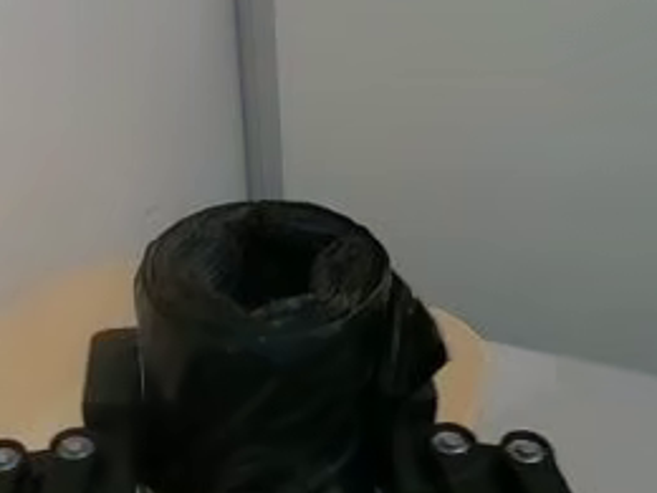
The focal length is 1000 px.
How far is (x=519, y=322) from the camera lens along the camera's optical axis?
2.319ft

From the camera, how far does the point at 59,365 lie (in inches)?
21.80

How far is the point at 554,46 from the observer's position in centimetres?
61.2

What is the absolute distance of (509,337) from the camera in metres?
0.717

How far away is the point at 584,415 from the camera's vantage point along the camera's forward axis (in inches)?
24.29

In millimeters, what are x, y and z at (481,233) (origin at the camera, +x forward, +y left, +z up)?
(685, -101, 8)

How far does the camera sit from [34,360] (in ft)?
1.772

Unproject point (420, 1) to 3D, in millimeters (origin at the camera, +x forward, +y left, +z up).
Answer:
(630, -56, 151)

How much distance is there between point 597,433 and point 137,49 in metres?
0.356

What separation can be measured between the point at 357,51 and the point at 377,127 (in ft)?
0.174

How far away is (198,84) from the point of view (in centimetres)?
66.1

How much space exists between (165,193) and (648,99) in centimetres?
30.4

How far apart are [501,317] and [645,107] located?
0.179 m

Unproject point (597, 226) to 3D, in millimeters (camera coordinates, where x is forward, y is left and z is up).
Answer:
(652, -169, 12)

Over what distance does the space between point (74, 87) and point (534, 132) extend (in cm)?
28.5

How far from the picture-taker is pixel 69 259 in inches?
23.37

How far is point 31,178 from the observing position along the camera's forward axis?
1.791ft
